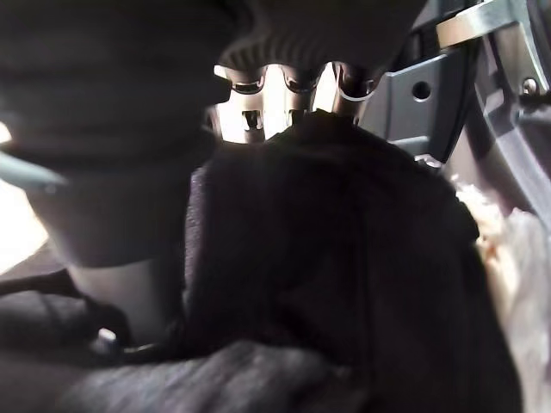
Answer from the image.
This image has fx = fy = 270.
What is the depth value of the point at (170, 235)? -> It's roughly 7 cm from the lens.
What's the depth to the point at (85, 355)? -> Roughly 7 cm from the viewpoint.
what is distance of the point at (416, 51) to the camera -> 22 cm or so.
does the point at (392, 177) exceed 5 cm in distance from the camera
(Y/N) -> Y
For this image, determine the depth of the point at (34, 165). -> It's about 5 cm away.
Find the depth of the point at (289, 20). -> I'd say 6 cm.
